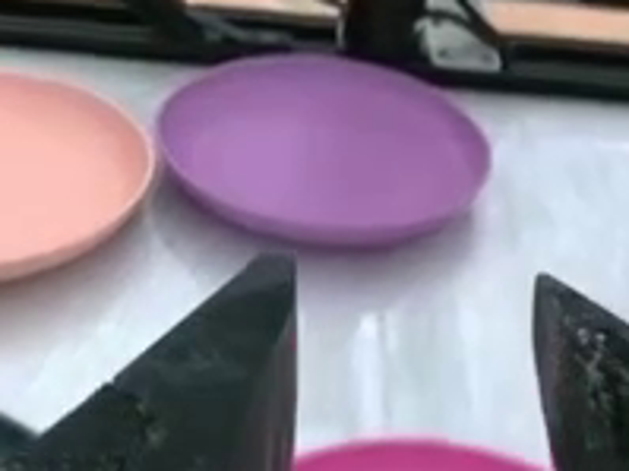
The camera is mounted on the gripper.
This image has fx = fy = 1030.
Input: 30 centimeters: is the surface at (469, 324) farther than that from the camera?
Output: Yes.
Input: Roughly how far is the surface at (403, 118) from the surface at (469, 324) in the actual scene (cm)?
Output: 17.4 centimeters.
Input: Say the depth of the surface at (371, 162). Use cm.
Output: 60.6 centimeters.
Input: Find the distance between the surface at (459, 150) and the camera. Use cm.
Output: 60.1 centimeters.
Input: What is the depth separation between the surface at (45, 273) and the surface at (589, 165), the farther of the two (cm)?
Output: 13.6 centimeters.
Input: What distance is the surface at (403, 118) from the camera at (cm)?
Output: 63.2 centimeters.
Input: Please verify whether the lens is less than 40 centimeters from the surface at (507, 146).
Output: No.
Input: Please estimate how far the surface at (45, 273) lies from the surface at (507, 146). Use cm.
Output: 30.2 centimeters.
